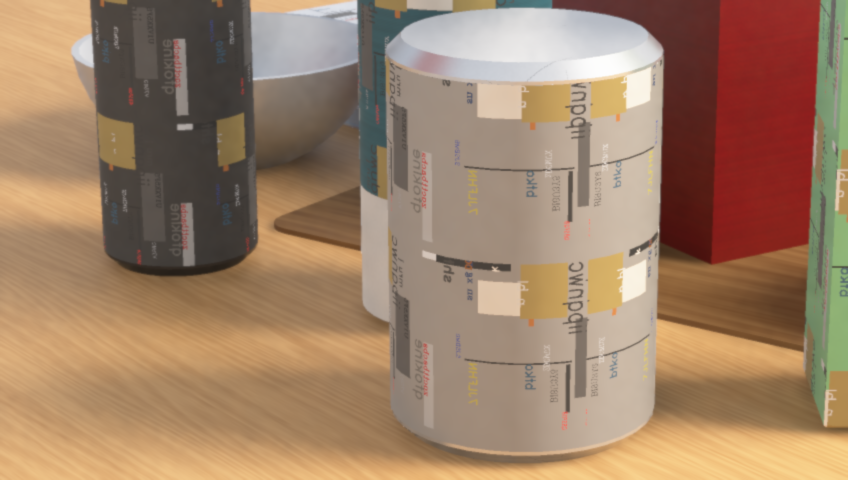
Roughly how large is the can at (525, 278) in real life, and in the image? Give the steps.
Real size ≈ 12.6 cm
Edge pixels: (525, 8), (525, 462)
Apparent size = 462 - 8 = 454 px
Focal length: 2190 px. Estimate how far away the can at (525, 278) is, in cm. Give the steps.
Distance = focal length * real size / apparent size = 2190 * 12.6 / 454 = 60.8 cm
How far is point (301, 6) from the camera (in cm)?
115.3
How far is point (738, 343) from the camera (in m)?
0.671
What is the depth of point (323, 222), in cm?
78.5
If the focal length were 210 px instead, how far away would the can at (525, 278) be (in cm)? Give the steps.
Distance = focal length * real size / apparent size = 210 * 12.6 / 454 = 5.8 cm
